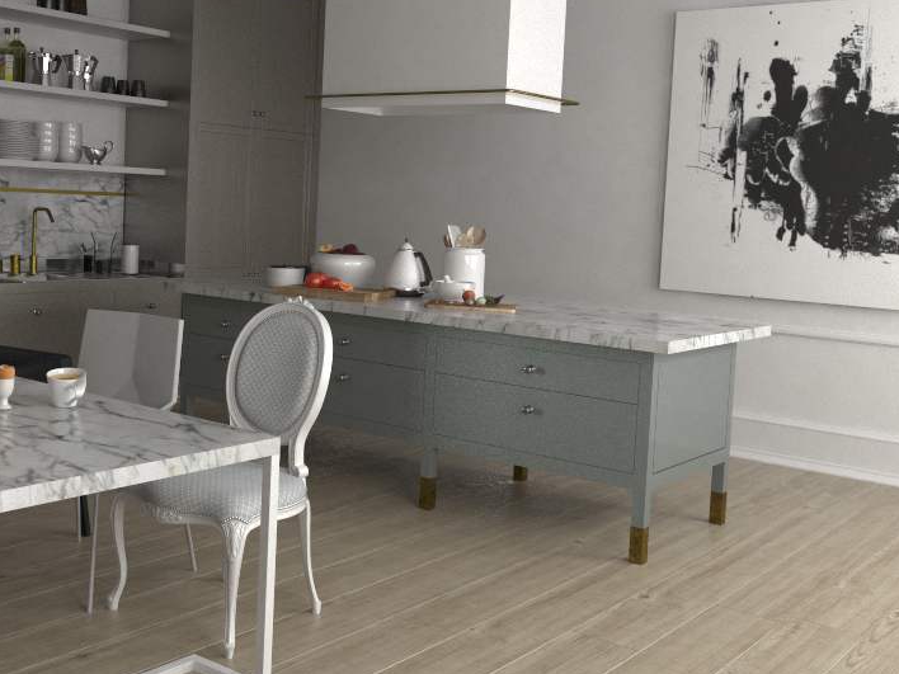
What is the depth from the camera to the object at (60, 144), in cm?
587.9
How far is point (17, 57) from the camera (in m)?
5.52
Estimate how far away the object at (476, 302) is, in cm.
417.1
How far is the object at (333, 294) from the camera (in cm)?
443.5
